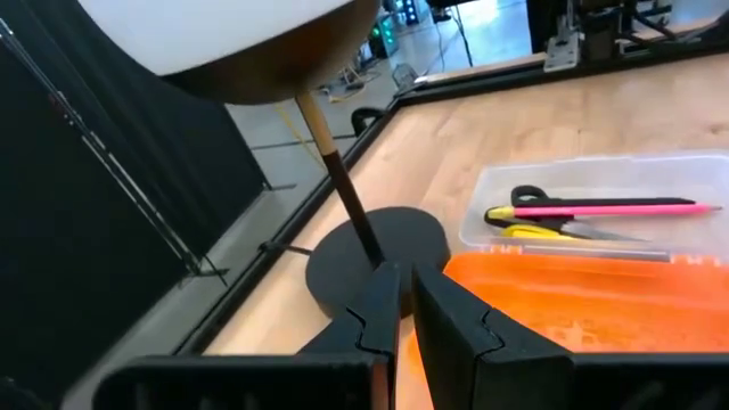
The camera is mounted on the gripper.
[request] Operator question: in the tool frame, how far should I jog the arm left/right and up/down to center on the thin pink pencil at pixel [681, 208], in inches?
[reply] In the end effector's frame, pointing the fingers straight at the thin pink pencil at pixel [681, 208] calls for a shift of 10.1in right and 2.0in down.
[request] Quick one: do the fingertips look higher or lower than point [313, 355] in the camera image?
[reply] In the camera image, the fingertips appear higher than point [313, 355].
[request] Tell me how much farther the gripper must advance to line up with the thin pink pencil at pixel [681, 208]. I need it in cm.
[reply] 19.5cm along the approach axis.
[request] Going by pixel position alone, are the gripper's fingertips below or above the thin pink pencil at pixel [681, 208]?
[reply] The gripper's fingertips appear below the thin pink pencil at pixel [681, 208] in the picture.
